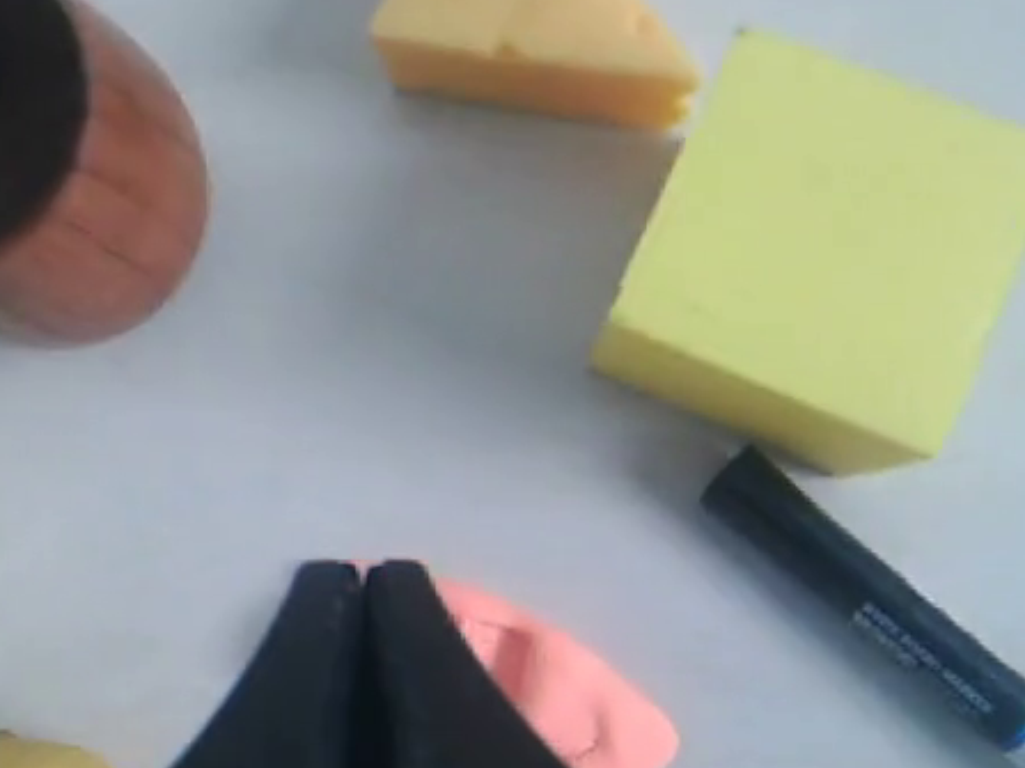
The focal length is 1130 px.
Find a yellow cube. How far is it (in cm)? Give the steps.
Position in the image: (817, 285)
Edge pixels: (753, 433), (906, 85)
Size in the image = √((906 − 753)² + (433 − 85)²) = 380 px
True size ≈ 7.5 cm
Depth = focal length × true size / size in the image = 1130 × 7.5 / 380 = 22.3 cm
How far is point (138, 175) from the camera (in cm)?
22.3
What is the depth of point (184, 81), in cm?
29.2
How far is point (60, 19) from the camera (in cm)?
21.8
